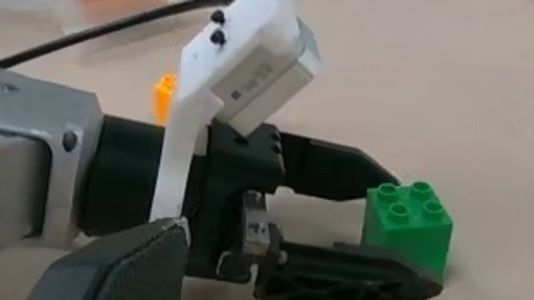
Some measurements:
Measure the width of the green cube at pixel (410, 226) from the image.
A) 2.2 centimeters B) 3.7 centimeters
B)
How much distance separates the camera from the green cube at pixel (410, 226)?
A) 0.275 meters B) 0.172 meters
A)
